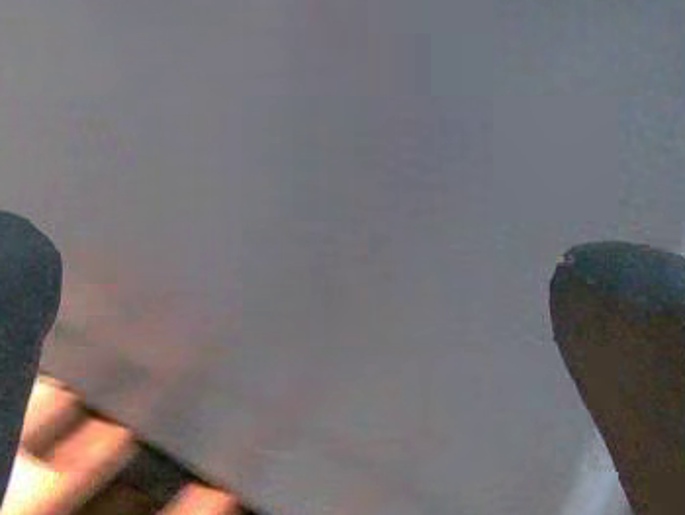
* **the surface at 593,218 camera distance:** 15 centimeters
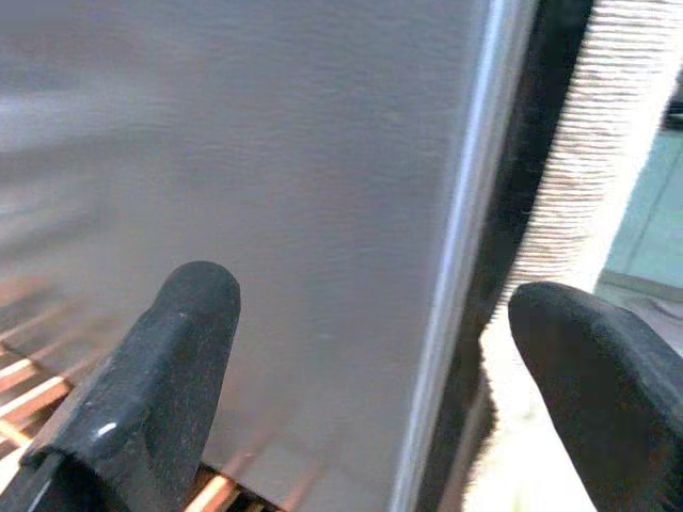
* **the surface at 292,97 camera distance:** 14 centimeters
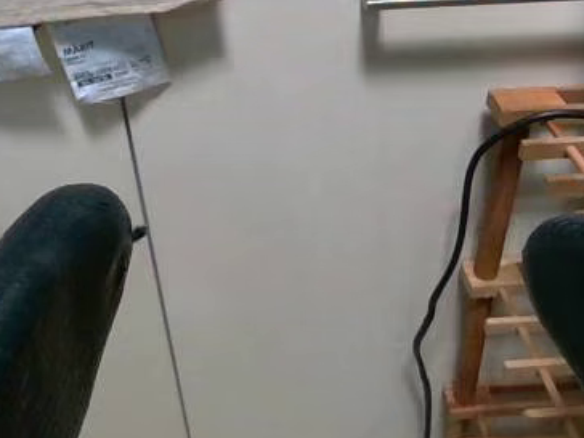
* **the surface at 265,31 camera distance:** 46 centimeters
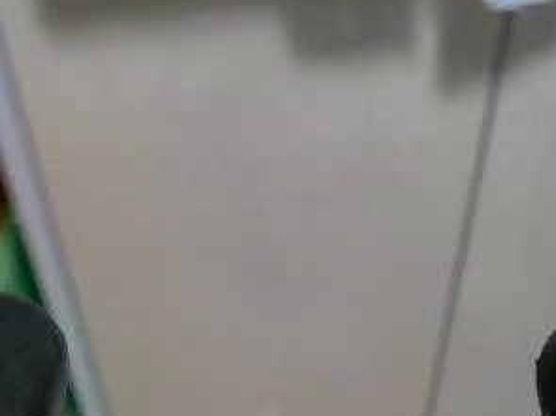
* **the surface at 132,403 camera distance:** 60 centimeters
